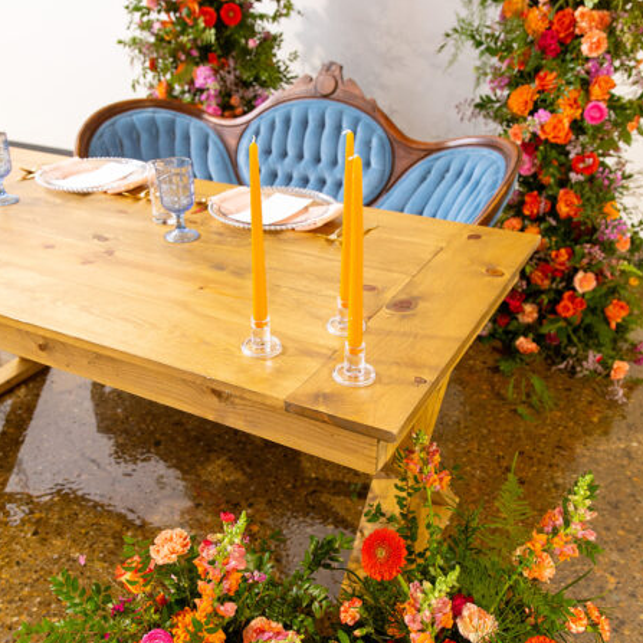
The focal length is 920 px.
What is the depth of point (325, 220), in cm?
196.8
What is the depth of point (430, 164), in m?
2.499
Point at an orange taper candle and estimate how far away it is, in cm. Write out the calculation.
Position in the image: (356, 261)
Edges: (354, 351), (357, 157)
Span in the image = √((357 - 354)² + (351 - 157)²) = 194 px
Actual span ≈ 28.0 cm
Distance = focal length × actual span / span in the image = 920 × 28.0 / 194 = 132.8 cm
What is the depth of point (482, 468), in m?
2.358
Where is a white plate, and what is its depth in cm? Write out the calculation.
Position in the image: (297, 222)
Edges: (209, 206), (341, 210)
Span in the image = √((341 - 209)² + (210 - 206)²) = 132 px
Actual span ≈ 29.3 cm
Distance = focal length × actual span / span in the image = 920 × 29.3 / 132 = 204.2 cm
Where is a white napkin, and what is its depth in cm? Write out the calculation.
Position in the image: (98, 176)
Edges: (49, 181), (137, 167)
Span in the image = √((137 - 49)² + (181 - 167)²) = 89 px
Actual span ≈ 21.7 cm
Distance = focal length × actual span / span in the image = 920 × 21.7 / 89 = 224.3 cm
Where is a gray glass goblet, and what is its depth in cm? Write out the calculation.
Position in the image: (177, 197)
Edges: (177, 157), (180, 242)
Span in the image = √((180 - 177)² + (242 - 157)²) = 85 px
Actual span ≈ 17.1 cm
Distance = focal length × actual span / span in the image = 920 × 17.1 / 85 = 185.1 cm
